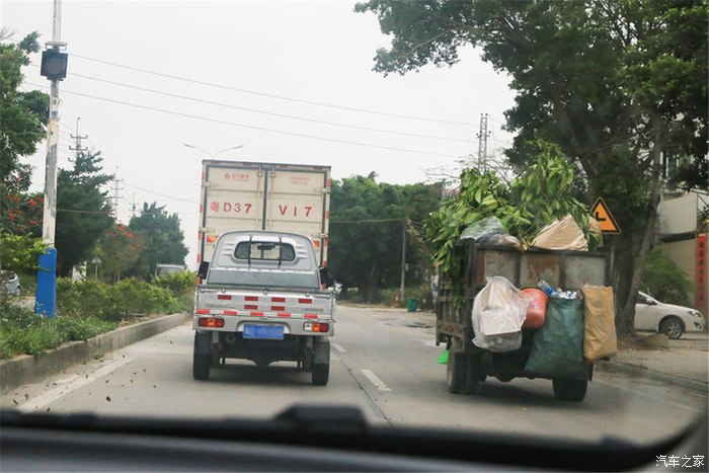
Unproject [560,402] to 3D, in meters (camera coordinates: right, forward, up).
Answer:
(2.44, 10.26, -1.97)

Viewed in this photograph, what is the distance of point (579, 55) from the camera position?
18.8m

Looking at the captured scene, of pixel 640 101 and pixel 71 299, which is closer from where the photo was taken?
pixel 640 101

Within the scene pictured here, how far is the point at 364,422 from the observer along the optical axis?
4.27 metres

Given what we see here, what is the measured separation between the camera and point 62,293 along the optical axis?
1673cm

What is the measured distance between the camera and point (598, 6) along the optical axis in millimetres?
17953

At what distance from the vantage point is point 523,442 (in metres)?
4.28

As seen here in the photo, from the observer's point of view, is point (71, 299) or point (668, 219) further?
point (668, 219)

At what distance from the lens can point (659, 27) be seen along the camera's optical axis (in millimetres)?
14938

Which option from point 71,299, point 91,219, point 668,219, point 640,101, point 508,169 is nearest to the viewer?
point 640,101

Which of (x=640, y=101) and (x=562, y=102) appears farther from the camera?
(x=562, y=102)

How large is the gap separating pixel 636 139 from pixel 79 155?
35562mm

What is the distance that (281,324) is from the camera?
1046 cm

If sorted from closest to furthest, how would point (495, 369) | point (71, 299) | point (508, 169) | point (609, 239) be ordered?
1. point (495, 369)
2. point (71, 299)
3. point (609, 239)
4. point (508, 169)

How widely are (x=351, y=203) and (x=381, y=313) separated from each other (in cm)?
2087

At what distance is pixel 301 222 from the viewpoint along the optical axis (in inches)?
698

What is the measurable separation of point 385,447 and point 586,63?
1584cm

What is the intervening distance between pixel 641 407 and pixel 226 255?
608 centimetres

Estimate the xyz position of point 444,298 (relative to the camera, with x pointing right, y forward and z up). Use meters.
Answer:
(1.22, 11.75, -0.84)

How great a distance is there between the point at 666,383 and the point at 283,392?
21.4 ft

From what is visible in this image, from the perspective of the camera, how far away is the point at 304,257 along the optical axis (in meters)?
12.8

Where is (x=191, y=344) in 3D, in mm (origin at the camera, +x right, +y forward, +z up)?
(-3275, 17453, -2183)

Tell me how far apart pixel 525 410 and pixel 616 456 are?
500 centimetres
